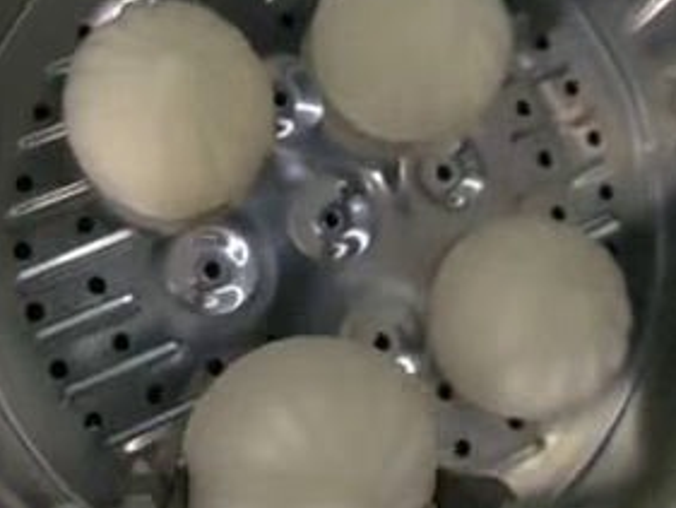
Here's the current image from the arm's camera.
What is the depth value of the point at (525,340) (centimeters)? That's 28.2 centimeters.
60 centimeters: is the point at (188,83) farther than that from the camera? No
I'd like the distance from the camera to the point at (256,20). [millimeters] Maybe 319 millimeters.
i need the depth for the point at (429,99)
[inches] The depth is 11.9 inches.
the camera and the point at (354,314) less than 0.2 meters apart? No
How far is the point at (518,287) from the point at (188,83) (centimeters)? Around 13.4 centimeters, point to point.
